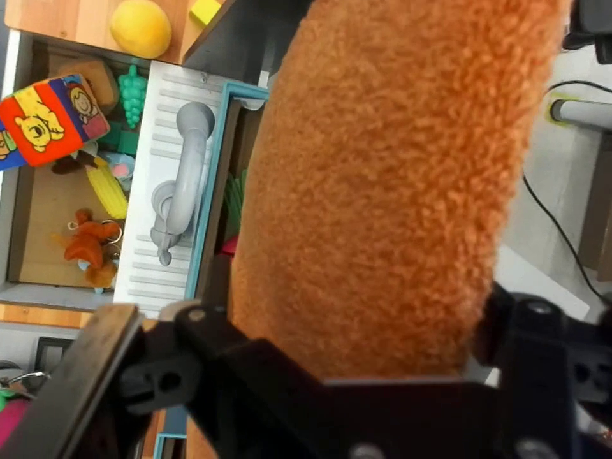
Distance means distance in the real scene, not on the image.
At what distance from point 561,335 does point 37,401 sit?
0.11m

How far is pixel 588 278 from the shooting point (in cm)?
135.6

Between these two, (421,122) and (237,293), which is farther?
(237,293)

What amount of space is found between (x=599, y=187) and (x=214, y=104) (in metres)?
1.18

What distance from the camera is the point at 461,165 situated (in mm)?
111

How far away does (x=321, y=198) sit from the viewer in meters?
0.13

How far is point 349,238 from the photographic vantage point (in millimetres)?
122

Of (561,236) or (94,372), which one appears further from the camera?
(561,236)

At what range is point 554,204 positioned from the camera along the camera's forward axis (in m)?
1.36

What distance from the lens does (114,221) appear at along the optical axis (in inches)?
23.99

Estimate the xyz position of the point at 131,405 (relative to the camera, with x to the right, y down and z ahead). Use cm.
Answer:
(-4.2, 4.3, 11.0)

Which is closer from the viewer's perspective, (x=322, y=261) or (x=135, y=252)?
(x=322, y=261)

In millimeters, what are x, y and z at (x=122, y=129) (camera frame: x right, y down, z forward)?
(-237, -129, 588)

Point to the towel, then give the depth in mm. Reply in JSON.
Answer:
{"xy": [396, 179], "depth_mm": 115}

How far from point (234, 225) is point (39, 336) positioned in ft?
0.91

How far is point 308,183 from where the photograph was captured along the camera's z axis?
0.13 m

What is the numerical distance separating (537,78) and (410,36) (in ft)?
0.10

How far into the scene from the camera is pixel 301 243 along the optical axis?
131 millimetres
